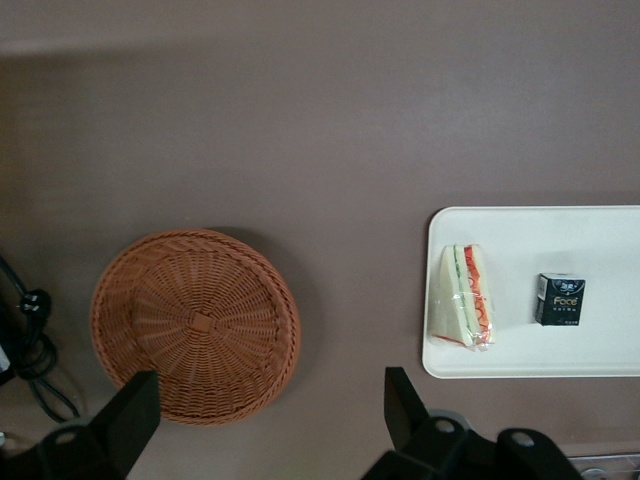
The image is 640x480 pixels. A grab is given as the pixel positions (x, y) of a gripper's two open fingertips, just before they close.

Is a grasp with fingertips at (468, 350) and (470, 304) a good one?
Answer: No

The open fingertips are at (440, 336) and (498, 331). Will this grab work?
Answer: Yes

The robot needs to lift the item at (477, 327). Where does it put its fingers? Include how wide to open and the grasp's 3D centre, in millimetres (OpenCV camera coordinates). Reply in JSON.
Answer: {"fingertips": [[439, 318], [501, 321]], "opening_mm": 90, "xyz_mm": [213, 107, 556]}

